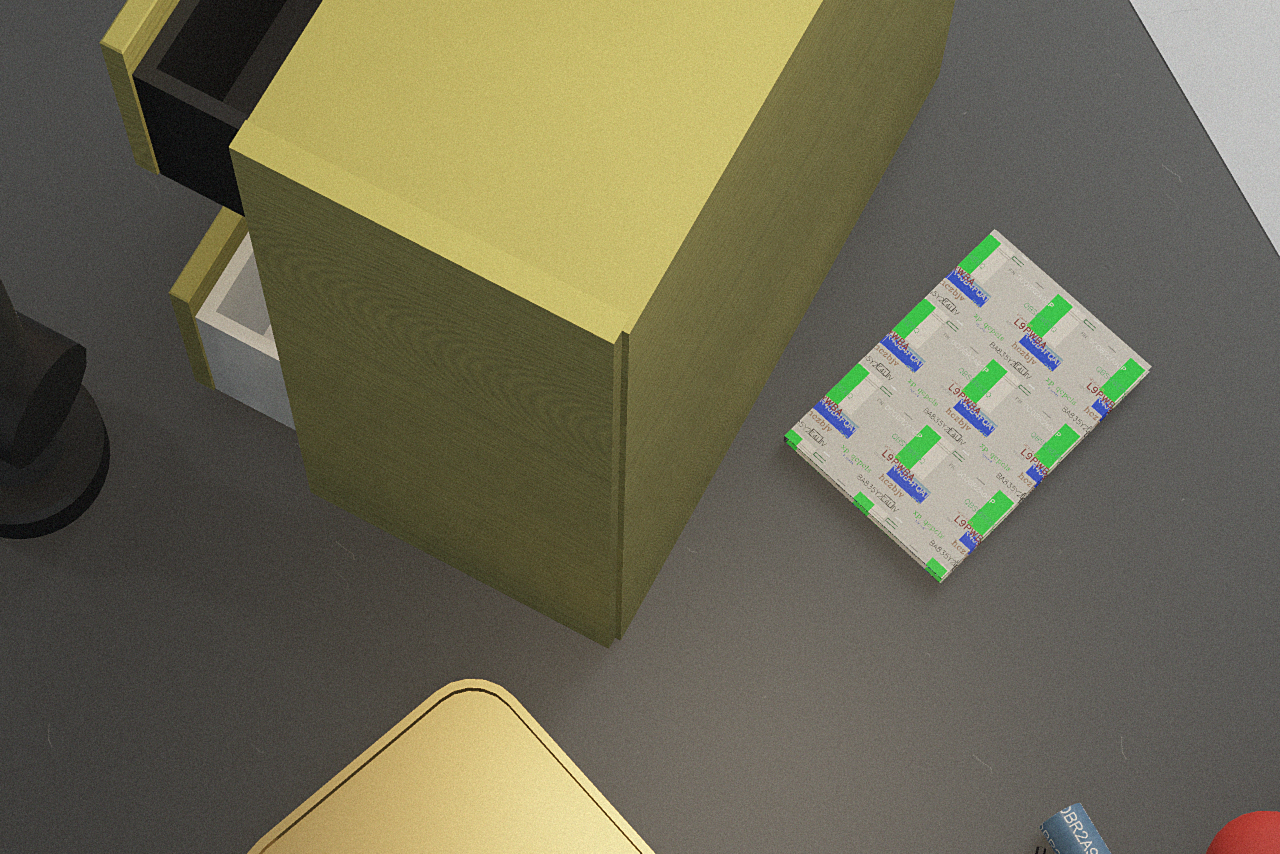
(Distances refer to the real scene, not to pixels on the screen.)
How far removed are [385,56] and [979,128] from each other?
1.988 feet

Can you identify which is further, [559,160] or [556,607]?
[556,607]

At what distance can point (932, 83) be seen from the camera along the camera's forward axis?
2101 mm

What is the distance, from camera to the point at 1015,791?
77.61 inches

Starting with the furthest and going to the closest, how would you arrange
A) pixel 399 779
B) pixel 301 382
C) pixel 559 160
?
1. pixel 399 779
2. pixel 301 382
3. pixel 559 160

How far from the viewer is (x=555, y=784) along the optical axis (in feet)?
6.45

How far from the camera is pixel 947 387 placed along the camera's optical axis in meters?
2.04

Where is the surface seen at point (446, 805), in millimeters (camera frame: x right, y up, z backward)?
(-106, -207, -1962)

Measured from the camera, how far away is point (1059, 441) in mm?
2028

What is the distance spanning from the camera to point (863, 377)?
203.9cm

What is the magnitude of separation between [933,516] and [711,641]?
143 millimetres

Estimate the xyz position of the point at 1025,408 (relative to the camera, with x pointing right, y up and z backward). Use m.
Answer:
(0.218, 0.010, -2.034)

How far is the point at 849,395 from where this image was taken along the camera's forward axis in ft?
6.68

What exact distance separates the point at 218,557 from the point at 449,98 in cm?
50.9

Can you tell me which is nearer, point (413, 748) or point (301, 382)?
point (301, 382)

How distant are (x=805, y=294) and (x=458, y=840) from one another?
0.36 metres

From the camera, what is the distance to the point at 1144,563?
2.02m
